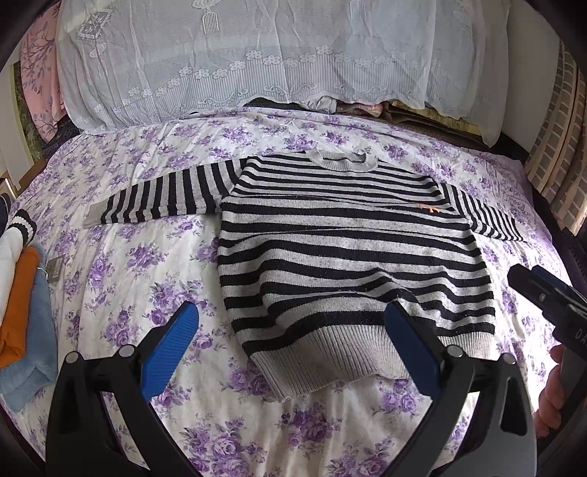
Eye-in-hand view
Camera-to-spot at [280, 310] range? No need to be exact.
approx. 20 cm

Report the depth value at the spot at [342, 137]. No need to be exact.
approx. 51 cm

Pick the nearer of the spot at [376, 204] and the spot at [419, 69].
the spot at [376, 204]

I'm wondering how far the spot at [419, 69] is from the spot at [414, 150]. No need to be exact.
approx. 30 cm

